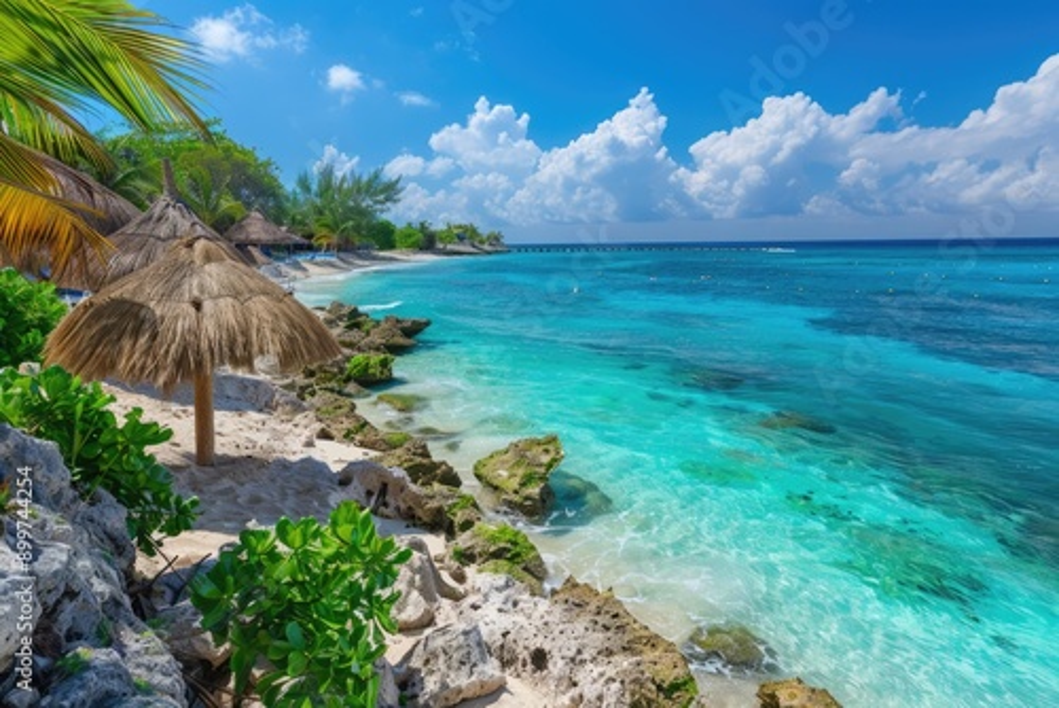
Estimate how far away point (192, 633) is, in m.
2.557
